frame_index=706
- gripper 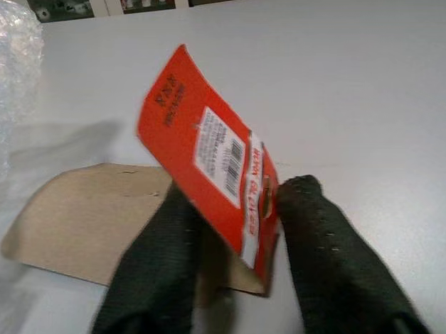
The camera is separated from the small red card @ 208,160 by 79 mm.
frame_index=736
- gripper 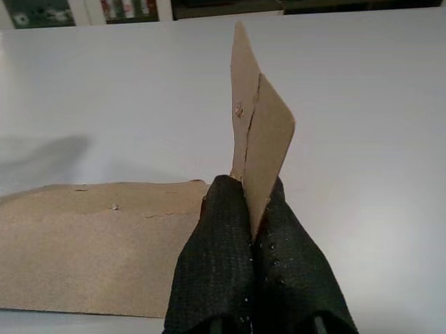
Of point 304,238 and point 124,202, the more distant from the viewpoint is point 124,202.
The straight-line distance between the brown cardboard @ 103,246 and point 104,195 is 34 mm.
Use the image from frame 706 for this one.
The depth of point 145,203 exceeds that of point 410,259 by 24 mm.
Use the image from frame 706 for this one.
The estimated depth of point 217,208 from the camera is 73 mm.
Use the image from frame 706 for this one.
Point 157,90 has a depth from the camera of 70 mm.
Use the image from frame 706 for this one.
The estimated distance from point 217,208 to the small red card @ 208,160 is 14 mm.
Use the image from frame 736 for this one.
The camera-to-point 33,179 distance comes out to 158 mm.
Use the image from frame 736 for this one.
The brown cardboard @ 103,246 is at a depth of 116 mm.
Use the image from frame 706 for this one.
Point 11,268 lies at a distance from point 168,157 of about 92 mm.
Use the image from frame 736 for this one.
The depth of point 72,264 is 111 mm.
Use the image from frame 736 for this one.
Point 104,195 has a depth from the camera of 142 mm.
